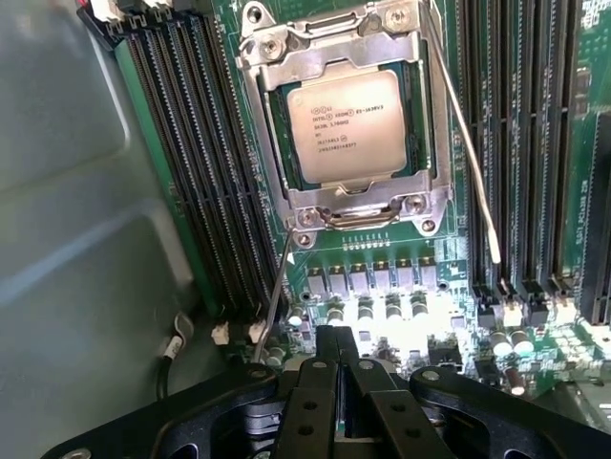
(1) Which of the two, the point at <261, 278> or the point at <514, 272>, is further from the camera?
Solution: point at <261, 278>
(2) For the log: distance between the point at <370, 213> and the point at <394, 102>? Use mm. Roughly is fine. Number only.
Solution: 46
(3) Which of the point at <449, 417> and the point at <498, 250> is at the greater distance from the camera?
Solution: point at <498, 250>
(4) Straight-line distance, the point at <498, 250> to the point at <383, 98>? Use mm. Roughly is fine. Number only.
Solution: 82
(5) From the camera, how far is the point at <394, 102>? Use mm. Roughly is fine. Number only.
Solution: 140
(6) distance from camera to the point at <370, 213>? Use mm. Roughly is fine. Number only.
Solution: 162
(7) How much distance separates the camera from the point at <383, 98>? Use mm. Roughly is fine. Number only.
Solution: 140
